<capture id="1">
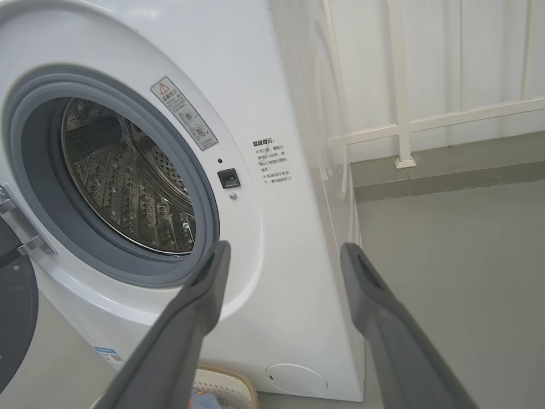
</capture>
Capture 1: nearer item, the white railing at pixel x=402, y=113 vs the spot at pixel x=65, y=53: the spot at pixel x=65, y=53
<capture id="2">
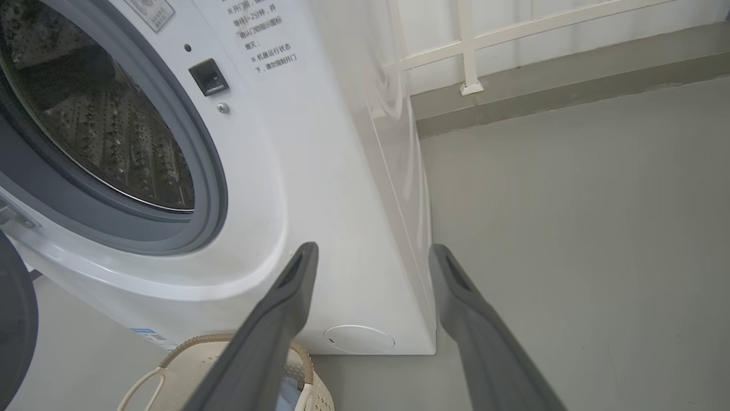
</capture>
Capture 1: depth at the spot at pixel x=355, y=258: 3.7 inches
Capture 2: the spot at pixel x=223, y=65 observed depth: 7.4 inches
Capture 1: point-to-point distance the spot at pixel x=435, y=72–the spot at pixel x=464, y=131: 10.8 inches
